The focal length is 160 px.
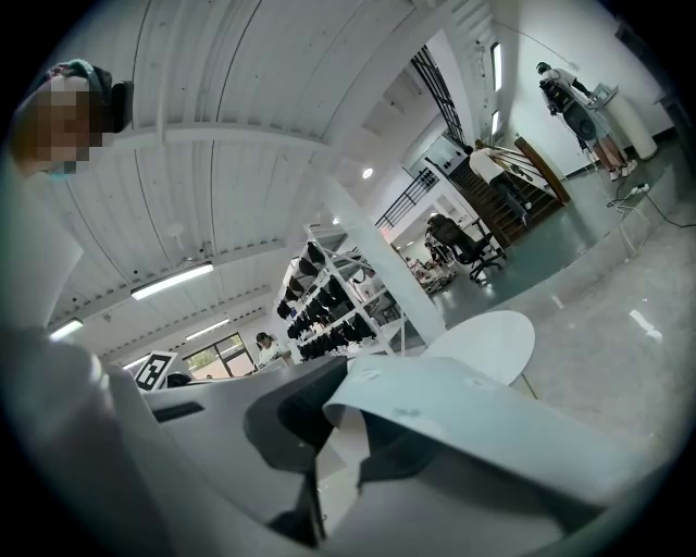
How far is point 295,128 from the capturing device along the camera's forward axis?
1.39 meters

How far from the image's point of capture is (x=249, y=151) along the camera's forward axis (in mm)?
1326

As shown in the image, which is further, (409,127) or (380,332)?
(409,127)

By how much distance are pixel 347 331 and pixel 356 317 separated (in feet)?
0.69

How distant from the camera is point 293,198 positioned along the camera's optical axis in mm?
2343

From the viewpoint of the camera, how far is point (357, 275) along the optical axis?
7.433ft

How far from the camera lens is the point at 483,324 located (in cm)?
59.3

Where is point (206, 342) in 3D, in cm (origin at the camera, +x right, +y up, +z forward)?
(-484.1, -212.4, 425.6)

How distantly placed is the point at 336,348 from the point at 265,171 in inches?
93.07

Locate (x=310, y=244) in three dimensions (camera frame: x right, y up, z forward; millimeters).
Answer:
(-411, 340, 1605)

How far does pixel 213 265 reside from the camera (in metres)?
2.19

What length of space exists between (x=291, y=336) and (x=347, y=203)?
236.7cm

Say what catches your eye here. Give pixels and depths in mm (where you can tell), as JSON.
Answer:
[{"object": "table", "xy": [483, 342], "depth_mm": 506}, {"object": "cloth", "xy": [489, 420]}]

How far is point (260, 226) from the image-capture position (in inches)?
95.41

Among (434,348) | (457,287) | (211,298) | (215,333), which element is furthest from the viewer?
(215,333)

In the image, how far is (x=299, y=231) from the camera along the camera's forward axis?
2719mm

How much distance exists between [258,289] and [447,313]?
14.746 feet

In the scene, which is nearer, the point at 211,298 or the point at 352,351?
the point at 352,351
